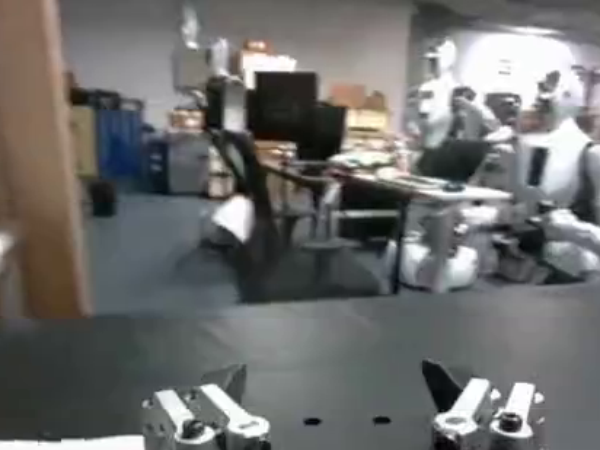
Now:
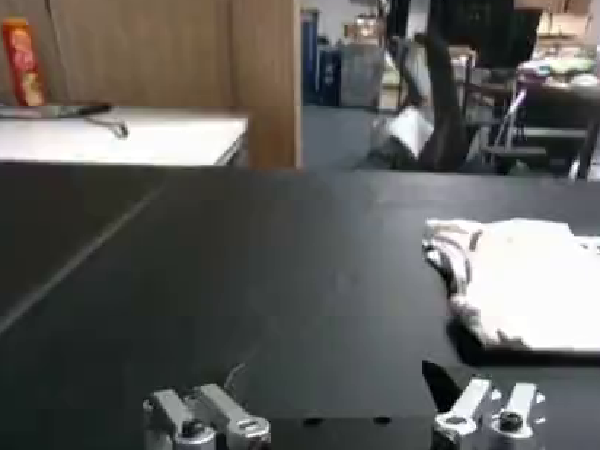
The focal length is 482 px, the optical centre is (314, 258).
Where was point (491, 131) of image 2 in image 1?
[311, 220]
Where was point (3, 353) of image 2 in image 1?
out of view
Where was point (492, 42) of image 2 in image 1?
[303, 136]
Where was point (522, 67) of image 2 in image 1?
[332, 160]
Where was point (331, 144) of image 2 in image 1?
[158, 235]
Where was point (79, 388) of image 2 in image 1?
out of view
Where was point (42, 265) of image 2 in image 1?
out of view
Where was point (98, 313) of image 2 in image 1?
out of view
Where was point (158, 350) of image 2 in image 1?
out of view
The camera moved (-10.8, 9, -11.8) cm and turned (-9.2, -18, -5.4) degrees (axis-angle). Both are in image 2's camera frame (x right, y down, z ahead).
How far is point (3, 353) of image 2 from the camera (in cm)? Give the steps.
In image 1: out of view, so can't triangulate
Estimated depth ≈ 33.7 cm
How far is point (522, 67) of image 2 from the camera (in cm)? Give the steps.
In image 1: (332, 160)
Lens distortion: small
Corrected for the turn = (332, 160) rotated by (9.2, 18, 5.4) degrees = (510, 76)
Shift in x = 510 − 522 = -12 px
Pixels from centre = 510 − 314 = 196 px
Depth = (focal length × move right − pixels from centre × move ahead) / shift = (482 × (-10.8) − 196 × (-11.8)) / (-12) = (-5205.6 − (-2312.8)) / (-12) = -2892.8 / (-12) = 241.1 cm
